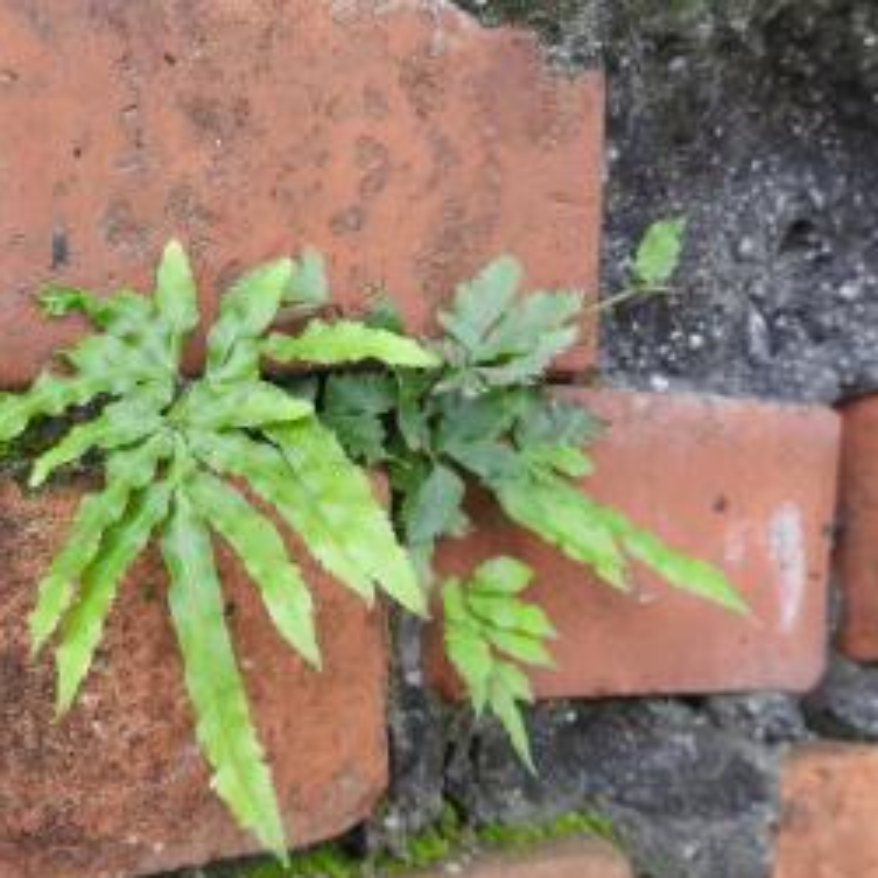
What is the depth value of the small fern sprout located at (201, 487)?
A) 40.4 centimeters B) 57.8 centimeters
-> A
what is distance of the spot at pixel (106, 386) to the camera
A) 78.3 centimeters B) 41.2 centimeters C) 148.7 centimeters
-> B
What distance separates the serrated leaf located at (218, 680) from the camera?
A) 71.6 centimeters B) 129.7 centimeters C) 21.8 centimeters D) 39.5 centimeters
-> D
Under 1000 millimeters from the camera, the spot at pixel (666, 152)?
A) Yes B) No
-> A
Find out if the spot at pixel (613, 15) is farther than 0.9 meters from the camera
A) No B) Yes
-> A
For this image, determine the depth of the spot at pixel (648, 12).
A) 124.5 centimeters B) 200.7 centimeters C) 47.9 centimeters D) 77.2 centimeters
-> C
